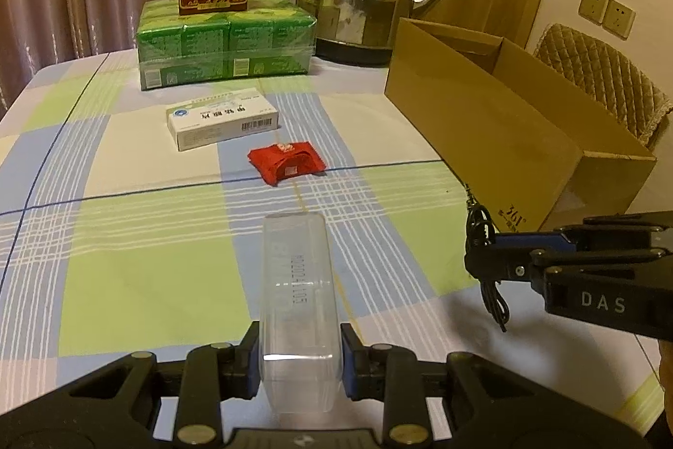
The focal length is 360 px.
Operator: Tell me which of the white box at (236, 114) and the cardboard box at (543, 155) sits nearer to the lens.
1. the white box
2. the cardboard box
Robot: 2
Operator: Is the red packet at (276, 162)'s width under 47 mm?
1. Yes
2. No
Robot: 1
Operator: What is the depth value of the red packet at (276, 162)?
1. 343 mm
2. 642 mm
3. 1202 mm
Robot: 1
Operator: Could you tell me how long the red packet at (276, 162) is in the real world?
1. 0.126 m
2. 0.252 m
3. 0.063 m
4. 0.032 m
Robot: 3
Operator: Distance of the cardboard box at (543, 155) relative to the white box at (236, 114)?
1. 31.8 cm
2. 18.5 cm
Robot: 1
